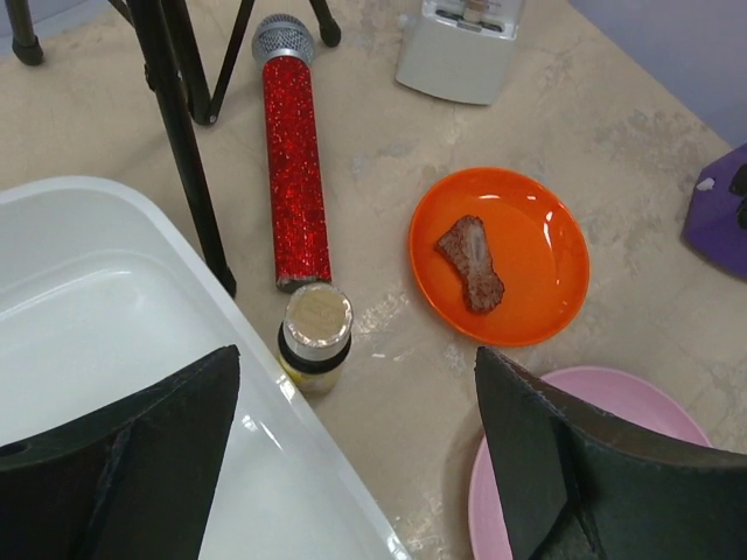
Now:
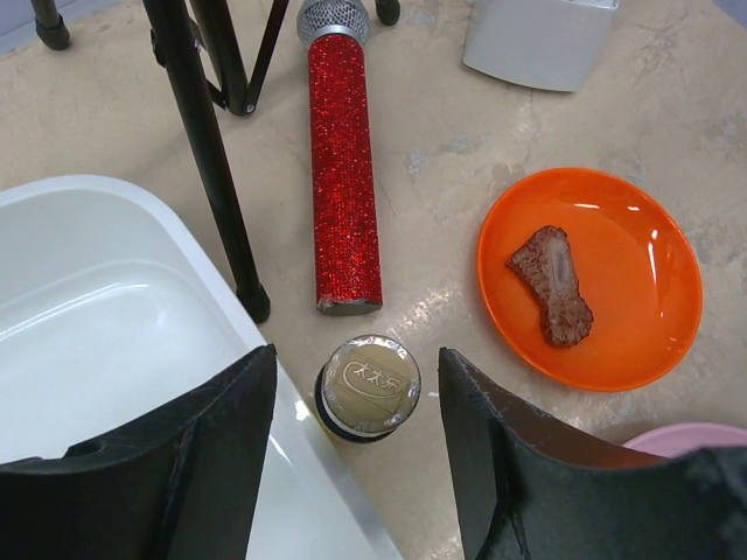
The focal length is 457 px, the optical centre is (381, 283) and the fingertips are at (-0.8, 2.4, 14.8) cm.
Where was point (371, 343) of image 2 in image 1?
[320, 289]
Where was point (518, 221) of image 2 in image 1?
[443, 211]
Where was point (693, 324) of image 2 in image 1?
[582, 290]
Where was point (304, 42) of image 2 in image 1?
[258, 62]
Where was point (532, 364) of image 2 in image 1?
[457, 328]
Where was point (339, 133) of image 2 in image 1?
[291, 140]
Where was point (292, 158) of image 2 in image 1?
[251, 161]
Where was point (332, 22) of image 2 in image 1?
[282, 46]
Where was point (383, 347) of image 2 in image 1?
[329, 292]
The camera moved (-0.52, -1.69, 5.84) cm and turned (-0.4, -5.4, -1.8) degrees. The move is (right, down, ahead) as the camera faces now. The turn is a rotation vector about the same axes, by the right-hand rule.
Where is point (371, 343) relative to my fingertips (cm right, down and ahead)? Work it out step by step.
Match in image 1: (320, 289)
Lens distortion: small
Corrected for the turn = (320, 289) rotated by (0.4, 5.4, 1.8) degrees = (363, 285)
Shift in y = 285 - 343 = -58 px
Pixels from centre = 285 - 283 = 2 px
Depth = (focal length × move down - pixels from centre × move ahead) / shift = (457 × (-1.69) - 2 × 5.84) / (-58) = (-772.33 - 11.68) / (-58) = -784.01 / (-58) = 13.5 cm
Right of the camera = (x - centre x) × depth / focal length = (371 - 381) × 13.5 / 457 = -0.3 cm
Down from the camera = (y - centre y) × depth / focal length = (343 - 283) × 13.5 / 457 = 1.8 cm
Offset = (right, down, depth) - fingertips = (-0.3, 1.8, 13.5) - (-0.8, 2.4, 14.8) = (0.5, -0.6, -1.3) cm
Between the fingers? maybe
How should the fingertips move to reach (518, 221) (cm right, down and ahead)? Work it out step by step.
Match in image 1: (443, 211)
Lens distortion: small
Corrected for the turn = (443, 211) rotated by (0.4, 5.4, 1.8) degrees = (490, 209)
Shift in x = 490 - 518 = -28 px
Pixels from centre = 490 - 381 = 109 px
Depth = (focal length × move right - pixels from centre × move ahead) / shift = (457 × (-0.52) - 109 × 5.84) / (-28) = (-237.64 - 636.56) / (-28) = -874.2 / (-28) = 31.2 cm
Right of the camera ≈ 9.5 cm
Down from the camera ≈ -4.3 cm
Offset = (right, down, depth) - fingertips = (9.5, -4.3, 31.2) - (-0.8, 2.4, 14.8) = (10.3, -6.7, 16.4) cm
Between the fingers? no
